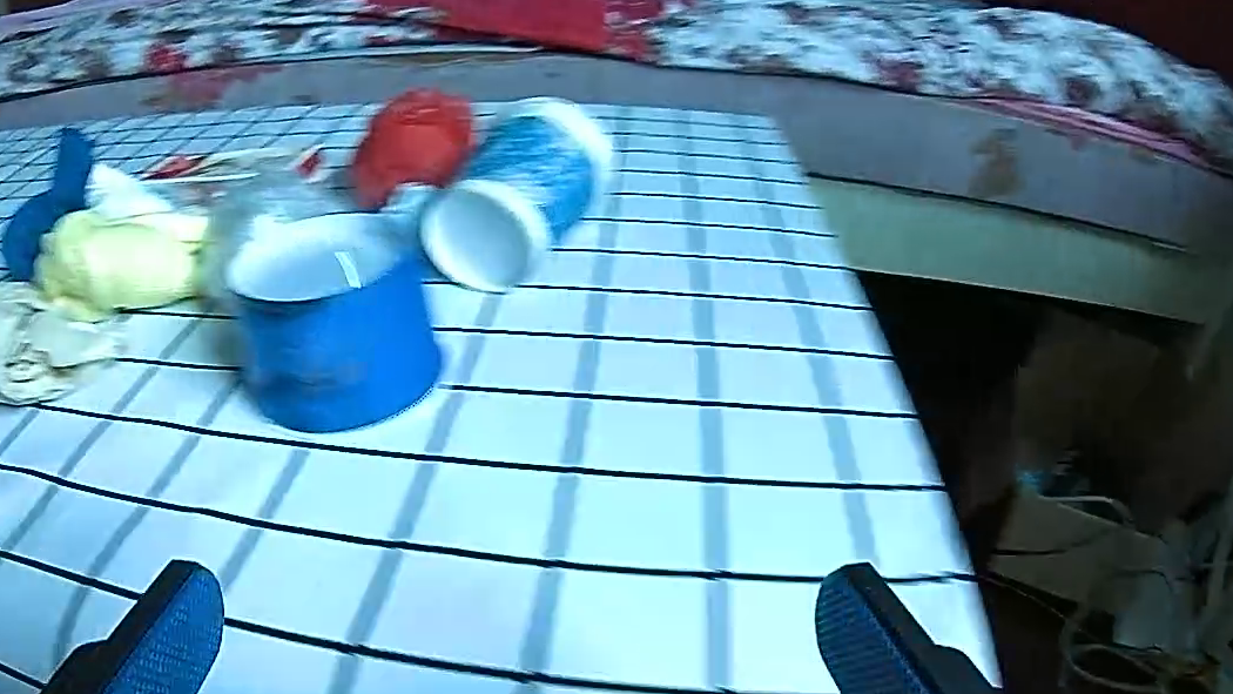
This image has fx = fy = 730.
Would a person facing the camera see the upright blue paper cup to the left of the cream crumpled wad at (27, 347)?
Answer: yes
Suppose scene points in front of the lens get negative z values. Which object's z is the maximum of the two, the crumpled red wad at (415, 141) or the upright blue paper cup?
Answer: the upright blue paper cup
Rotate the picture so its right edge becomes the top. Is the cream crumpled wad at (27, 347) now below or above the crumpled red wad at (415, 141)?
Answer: below
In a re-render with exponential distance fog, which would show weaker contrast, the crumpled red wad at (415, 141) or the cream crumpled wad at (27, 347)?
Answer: the crumpled red wad
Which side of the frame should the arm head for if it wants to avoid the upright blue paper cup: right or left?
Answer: right
